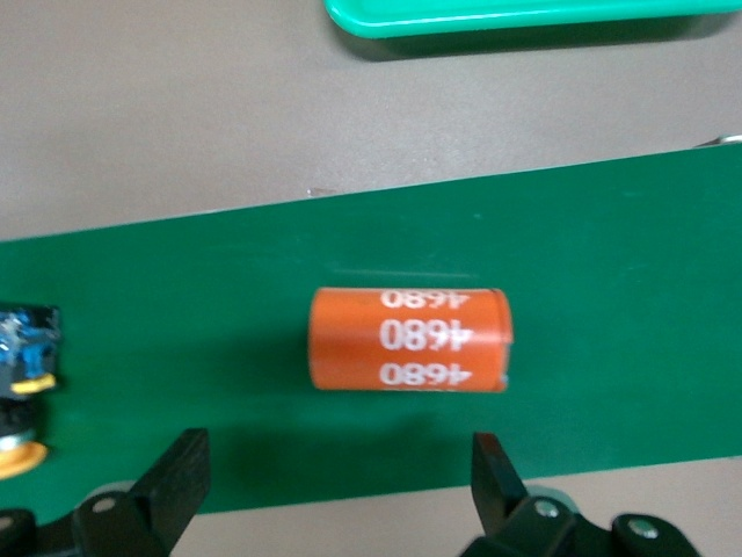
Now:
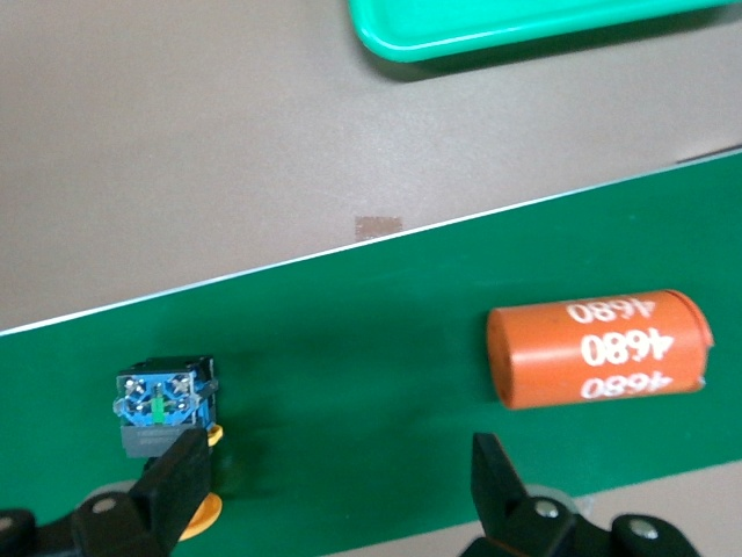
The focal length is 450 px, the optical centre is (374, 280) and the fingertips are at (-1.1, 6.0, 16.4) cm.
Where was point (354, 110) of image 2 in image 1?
[319, 83]
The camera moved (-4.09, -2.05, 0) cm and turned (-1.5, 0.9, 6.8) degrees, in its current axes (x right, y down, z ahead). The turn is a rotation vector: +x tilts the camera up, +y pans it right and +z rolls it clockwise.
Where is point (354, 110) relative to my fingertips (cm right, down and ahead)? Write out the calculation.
In image 1: (319, 83)
Lens distortion: small
Corrected for the turn = (319, 83) rotated by (1.5, -0.9, -6.8) degrees = (287, 77)
Disparity in x = 287 − 354 = -67 px
Pixels from centre = 287 − 374 = -87 px
Depth = (focal length × move right − pixels from centre × move ahead) / disparity = (450 × (-4.09) − (-87) × 0) / (-67) = (-1840.5 − 0) / (-67) = -1840.5 / (-67) = 27.5 cm
Right of the camera = (x − centre x) × depth / focal length = (354 − 374) × 27.5 / 450 = -1.2 cm
Down from the camera = (y − centre y) × depth / focal length = (110 − 280) × 27.5 / 450 = -10.4 cm
Offset = (right, down, depth) − fingertips = (-1.2, -10.4, 27.5) − (-1.1, 6.0, 16.4) = (-0.1, -16.4, 11.1) cm
Would closing now pinch that exact spot? no
